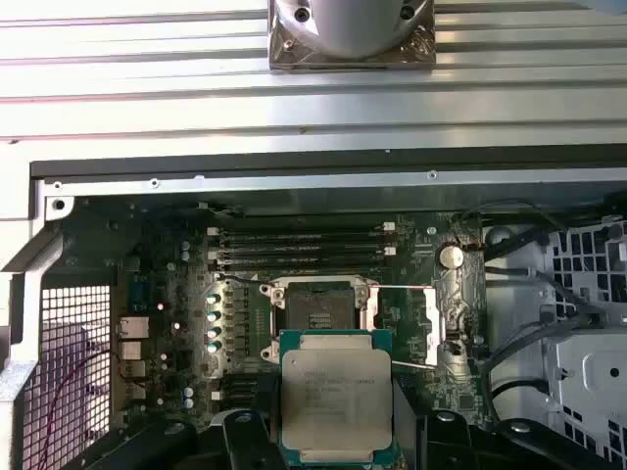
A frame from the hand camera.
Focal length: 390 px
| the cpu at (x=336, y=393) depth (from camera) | 5.9 in |
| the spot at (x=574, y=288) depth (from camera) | 12.2 in |
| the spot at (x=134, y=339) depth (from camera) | 12.2 in |
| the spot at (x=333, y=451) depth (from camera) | 5.9 in |
